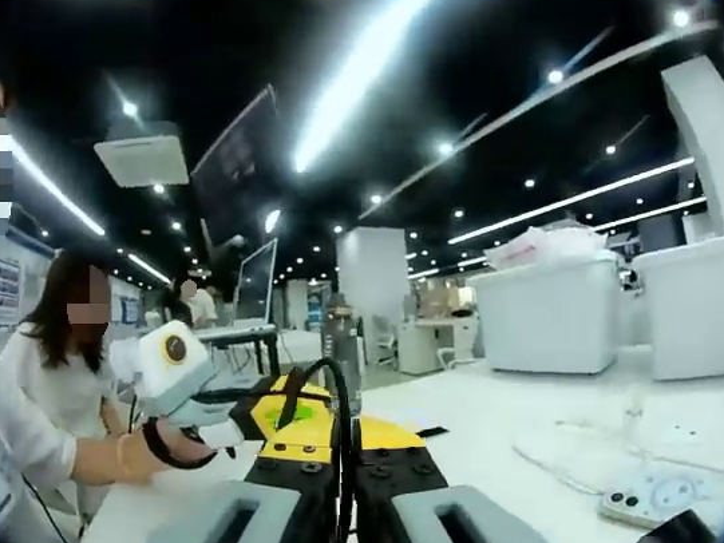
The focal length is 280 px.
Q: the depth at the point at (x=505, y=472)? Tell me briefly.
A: Close to 0.23 m.
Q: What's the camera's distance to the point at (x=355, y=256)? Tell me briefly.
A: About 5.46 m.
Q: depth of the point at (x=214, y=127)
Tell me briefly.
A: Around 2.31 m.
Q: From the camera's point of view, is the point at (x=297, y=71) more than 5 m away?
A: No.
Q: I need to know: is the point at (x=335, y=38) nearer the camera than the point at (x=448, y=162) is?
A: Yes.
